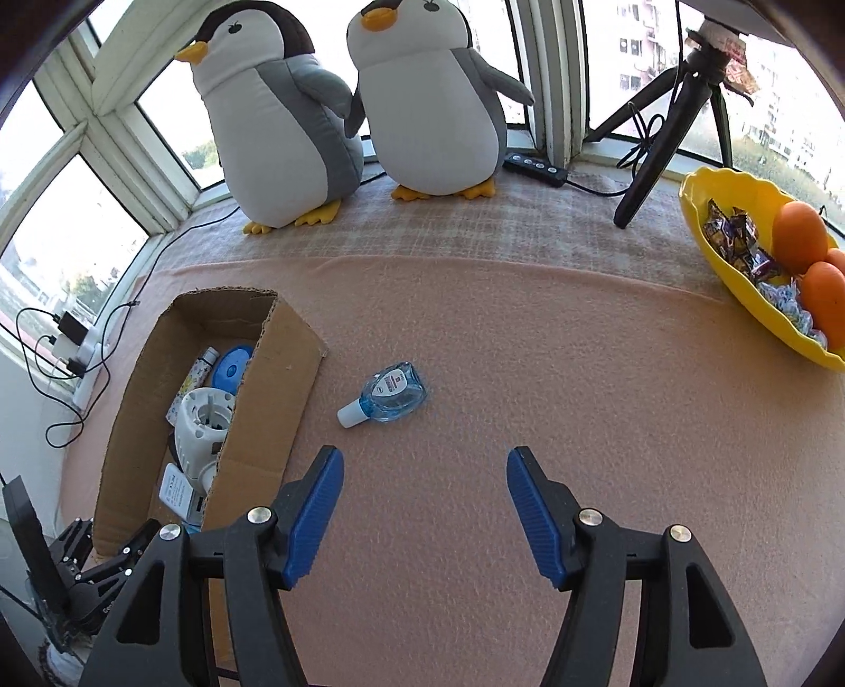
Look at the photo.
Input: Assuming the lens faces north, is the blue disc east or west of the bottle at (394, 392)?
Output: west
Input: Measuring each object's horizontal distance from the right edge of the image, which is closer, the blue disc or the bottle at (394, 392)?
Output: the bottle
